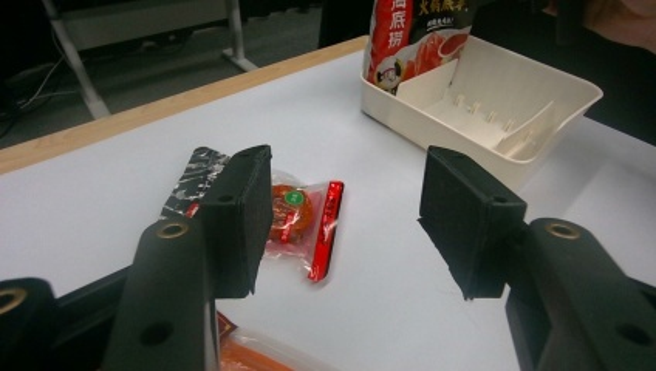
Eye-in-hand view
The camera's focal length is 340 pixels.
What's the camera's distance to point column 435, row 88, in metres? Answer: 0.451 m
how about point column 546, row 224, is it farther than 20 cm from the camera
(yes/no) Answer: No
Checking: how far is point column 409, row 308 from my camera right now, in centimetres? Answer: 26.2 cm
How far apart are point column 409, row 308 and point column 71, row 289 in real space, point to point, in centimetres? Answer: 25.8 cm
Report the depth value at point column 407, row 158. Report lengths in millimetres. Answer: 391 mm
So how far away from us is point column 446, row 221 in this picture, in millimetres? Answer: 95 mm
